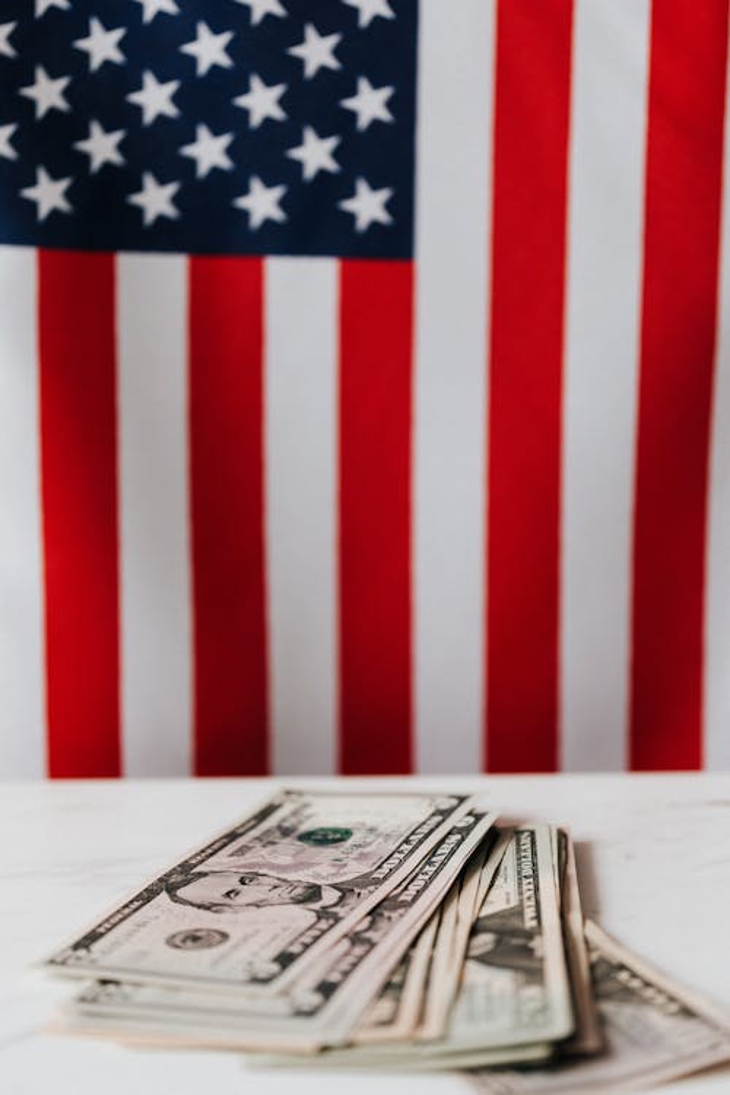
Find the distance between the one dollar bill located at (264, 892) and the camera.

Estimated at 0.546 m.

